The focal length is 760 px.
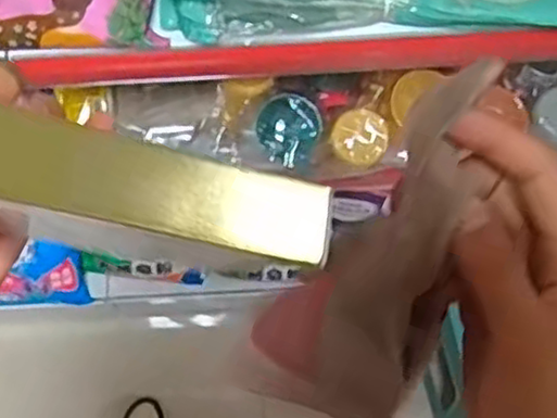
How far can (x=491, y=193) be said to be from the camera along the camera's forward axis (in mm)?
310

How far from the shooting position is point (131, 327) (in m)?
1.621

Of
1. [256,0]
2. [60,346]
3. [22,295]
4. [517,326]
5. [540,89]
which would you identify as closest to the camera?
[517,326]

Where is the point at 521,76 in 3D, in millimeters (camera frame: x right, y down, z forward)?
(313, -171, 1011)

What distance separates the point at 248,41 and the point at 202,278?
75.4 centimetres

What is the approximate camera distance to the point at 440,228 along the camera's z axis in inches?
11.19

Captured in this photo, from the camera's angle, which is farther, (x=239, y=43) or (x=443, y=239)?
(x=239, y=43)

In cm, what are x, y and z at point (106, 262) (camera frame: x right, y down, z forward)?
(-33.0, 10.2, 144.6)

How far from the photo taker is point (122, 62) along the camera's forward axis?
90.6 centimetres

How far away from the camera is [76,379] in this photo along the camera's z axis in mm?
1602

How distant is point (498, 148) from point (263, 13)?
1.904ft

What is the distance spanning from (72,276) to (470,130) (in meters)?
1.255

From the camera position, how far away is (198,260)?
1.491 m

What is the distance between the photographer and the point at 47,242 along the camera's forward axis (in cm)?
137.7

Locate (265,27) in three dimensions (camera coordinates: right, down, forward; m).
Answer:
(-0.015, -0.199, 0.836)

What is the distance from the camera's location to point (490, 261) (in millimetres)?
278

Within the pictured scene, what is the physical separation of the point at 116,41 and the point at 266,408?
3.280 feet

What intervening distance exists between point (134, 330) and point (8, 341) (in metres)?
0.271

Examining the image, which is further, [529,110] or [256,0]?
[529,110]

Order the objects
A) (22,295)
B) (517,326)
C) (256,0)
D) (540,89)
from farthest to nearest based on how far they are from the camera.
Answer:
(22,295) → (540,89) → (256,0) → (517,326)

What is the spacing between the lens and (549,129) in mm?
1003

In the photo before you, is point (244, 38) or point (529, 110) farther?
point (529, 110)

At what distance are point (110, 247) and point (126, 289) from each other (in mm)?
118
